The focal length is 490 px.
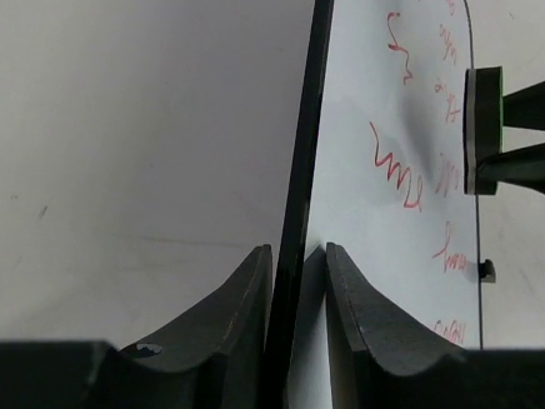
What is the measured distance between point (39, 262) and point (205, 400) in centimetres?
26.8

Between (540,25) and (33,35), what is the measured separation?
547mm

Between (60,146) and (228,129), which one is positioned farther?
(228,129)

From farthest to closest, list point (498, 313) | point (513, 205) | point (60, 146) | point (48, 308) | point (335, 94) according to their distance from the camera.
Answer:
point (513, 205) → point (498, 313) → point (60, 146) → point (48, 308) → point (335, 94)

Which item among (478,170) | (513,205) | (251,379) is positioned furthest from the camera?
(513,205)

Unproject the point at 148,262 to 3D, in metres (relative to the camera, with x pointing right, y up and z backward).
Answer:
(-0.080, -0.037, -0.322)

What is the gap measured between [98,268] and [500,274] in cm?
34.9

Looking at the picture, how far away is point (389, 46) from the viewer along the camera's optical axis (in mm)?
228

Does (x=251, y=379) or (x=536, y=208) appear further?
(x=536, y=208)

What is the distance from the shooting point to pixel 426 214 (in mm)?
249

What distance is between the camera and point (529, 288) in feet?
1.497

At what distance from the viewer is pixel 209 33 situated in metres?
0.378

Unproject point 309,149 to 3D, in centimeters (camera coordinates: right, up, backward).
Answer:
(1.2, 1.8, -15.8)

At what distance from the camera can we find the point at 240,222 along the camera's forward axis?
0.355m

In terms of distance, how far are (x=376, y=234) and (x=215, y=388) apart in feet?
0.442

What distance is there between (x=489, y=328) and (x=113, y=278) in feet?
1.048

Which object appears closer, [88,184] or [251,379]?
[251,379]

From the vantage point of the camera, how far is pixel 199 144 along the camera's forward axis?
354 mm

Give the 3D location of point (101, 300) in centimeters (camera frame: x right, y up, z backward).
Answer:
(-10.4, -5.9, -30.5)

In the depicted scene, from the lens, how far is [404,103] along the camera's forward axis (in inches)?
9.32

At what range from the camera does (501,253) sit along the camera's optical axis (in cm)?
45.2

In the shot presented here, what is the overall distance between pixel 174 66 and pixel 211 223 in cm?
11.7

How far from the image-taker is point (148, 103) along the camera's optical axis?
0.346 m
